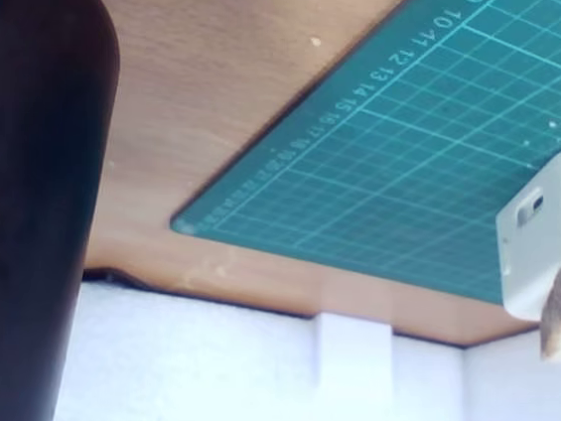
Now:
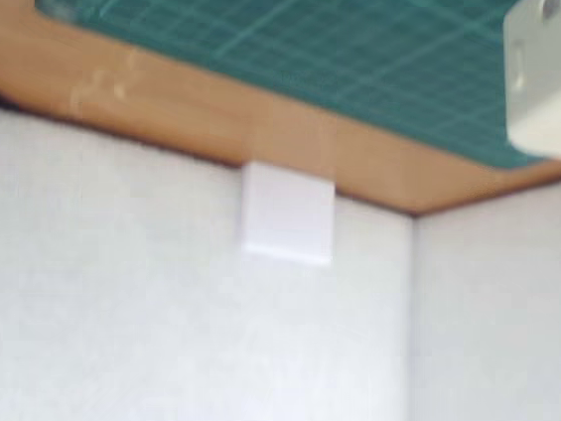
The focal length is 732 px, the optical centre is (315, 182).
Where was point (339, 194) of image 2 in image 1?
[395, 334]
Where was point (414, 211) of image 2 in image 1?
[461, 344]
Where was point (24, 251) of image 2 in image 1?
[154, 399]
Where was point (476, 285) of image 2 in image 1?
[518, 408]
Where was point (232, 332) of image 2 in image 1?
out of view
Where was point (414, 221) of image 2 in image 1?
[462, 352]
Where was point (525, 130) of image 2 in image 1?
[516, 300]
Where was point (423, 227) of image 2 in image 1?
[470, 356]
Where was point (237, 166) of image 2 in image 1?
[311, 317]
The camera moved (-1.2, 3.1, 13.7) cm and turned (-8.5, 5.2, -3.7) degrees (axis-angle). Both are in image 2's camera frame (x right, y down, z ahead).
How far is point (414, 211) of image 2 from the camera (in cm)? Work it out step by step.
In image 1: (461, 344)
Lens distortion: small
With the camera's turn undone = (461, 344) rotated by (8.5, -5.2, 3.7) degrees = (384, 238)
Parallax in x = 384 − 414 = -30 px
Pixels from centre = 384 − 315 = 69 px
Depth = (focal length × move right − pixels from centre × move ahead) / parallax = (732 × (-1.2) − 69 × 13.7) / (-30) = (-878.4 − 945.3) / (-30) = -1823.7 / (-30) = 60.8 cm
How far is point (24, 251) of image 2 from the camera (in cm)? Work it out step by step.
In image 1: (154, 399)
Lens distortion: small
With the camera's turn undone = (154, 399) rotated by (8.5, -5.2, 3.7) degrees = (79, 276)
Parallax in x = 79 − 24 = 55 px
Pixels from centre = 79 − 315 = -236 px
Depth = (focal length × move right − pixels from centre × move ahead) / parallax = (732 × (-1.2) − (-236) × 13.7) / 55 = (-878.4 − (-3233.2)) / 55 = 2354.8 / 55 = 42.8 cm
